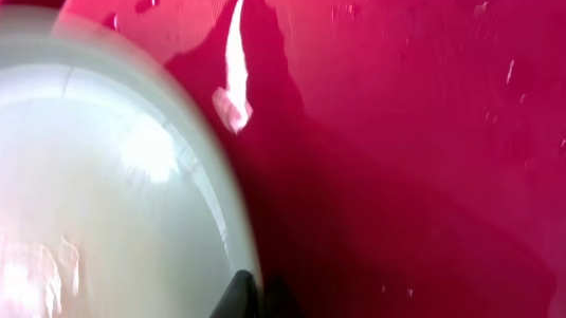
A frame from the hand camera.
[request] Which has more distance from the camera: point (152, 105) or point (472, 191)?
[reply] I'd go with point (152, 105).
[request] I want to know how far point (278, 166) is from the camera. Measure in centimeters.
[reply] Somewhere near 10.4 centimetres.
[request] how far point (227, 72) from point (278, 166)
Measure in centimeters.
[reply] 3.5 centimetres or so.
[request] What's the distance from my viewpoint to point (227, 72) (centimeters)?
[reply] It's about 11.1 centimetres away.
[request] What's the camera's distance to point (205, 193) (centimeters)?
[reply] About 10.4 centimetres.
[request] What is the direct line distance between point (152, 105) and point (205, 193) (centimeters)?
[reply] About 3.5 centimetres.
